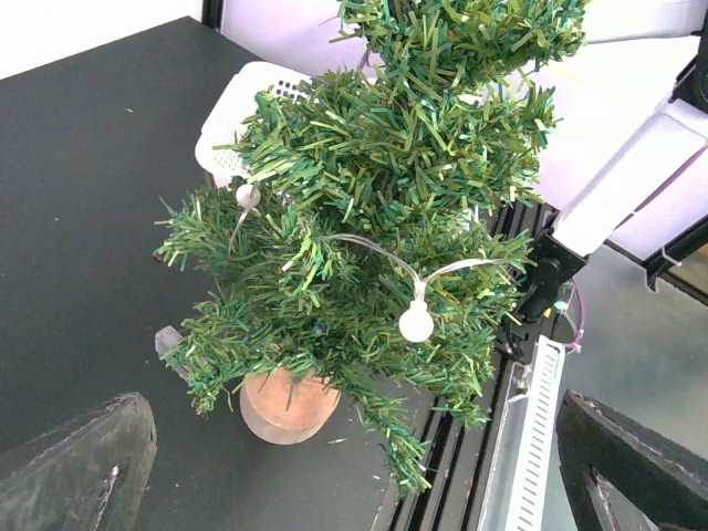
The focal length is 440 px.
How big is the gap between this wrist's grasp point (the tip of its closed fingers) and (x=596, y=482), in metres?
0.048

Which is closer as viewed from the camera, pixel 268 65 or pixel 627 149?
pixel 627 149

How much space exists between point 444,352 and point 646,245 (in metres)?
0.766

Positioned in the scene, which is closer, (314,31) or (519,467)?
(519,467)

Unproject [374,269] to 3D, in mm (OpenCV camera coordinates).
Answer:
(10, 0, 232)

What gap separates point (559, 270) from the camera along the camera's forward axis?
54.9 cm

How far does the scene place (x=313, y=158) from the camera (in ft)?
0.684

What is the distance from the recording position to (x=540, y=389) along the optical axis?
0.577m

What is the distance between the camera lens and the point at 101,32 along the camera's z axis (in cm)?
70.0

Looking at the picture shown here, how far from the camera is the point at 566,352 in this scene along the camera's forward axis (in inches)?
25.00

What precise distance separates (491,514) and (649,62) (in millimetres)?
685

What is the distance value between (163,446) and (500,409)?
383 millimetres

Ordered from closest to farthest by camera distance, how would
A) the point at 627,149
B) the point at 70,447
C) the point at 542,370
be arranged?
1. the point at 70,447
2. the point at 627,149
3. the point at 542,370

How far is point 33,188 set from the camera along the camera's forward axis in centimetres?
50.8

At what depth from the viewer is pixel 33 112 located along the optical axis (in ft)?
1.890

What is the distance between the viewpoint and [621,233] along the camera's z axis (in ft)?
2.739

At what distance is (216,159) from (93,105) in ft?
0.919

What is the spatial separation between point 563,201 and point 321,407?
2.232 feet

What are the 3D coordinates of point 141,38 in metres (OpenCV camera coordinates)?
(-0.375, -0.403, 0.753)

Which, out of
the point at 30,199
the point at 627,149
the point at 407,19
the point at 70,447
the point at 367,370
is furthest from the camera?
the point at 30,199

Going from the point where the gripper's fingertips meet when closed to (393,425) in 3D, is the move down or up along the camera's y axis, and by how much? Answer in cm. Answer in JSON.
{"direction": "down", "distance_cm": 7.2}

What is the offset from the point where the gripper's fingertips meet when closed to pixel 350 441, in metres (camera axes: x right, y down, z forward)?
(-0.006, 0.148, 0.357)

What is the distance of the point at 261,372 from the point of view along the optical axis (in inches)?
11.02

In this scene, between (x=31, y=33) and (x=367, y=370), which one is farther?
(x=31, y=33)

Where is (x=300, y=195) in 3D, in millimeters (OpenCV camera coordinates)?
(-26, -35, 209)

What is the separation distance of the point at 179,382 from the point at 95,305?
0.402 ft

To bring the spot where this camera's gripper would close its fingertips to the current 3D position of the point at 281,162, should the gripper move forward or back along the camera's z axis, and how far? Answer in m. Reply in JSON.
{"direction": "forward", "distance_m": 0.106}
